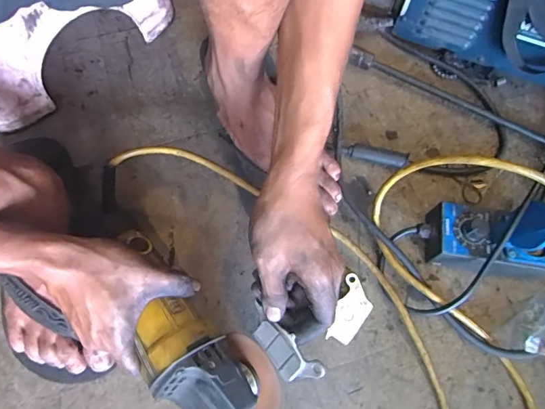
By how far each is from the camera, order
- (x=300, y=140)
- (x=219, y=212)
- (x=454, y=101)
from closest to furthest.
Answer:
(x=300, y=140)
(x=219, y=212)
(x=454, y=101)

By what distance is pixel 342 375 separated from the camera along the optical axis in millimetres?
416

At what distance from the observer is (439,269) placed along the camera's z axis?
46.1 centimetres

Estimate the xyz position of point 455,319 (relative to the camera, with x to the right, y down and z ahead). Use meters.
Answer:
(0.187, 0.117, 0.426)

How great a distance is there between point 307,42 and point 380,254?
25.4 cm

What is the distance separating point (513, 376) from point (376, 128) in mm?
311

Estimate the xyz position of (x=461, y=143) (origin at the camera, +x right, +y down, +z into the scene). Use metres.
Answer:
(0.238, -0.076, 0.525)

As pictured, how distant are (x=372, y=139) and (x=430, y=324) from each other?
0.745ft

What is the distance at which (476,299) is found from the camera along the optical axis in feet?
1.490

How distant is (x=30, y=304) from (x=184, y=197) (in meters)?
0.190

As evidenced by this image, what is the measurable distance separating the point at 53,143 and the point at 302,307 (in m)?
0.354

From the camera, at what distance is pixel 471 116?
1.756 feet

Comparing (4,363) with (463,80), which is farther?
(463,80)

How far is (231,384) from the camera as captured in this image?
33.4cm

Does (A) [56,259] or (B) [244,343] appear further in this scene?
(B) [244,343]

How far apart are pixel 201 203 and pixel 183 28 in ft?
0.879

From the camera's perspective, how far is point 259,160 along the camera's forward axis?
0.433 metres

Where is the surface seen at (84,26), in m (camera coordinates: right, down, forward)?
(-0.264, -0.250, 0.582)

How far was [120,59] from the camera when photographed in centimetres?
55.9

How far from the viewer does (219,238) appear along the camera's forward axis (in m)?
0.466

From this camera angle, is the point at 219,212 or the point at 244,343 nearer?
the point at 244,343

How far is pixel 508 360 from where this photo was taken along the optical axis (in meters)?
0.423

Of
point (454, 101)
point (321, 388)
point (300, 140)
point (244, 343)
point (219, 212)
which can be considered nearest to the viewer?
point (300, 140)
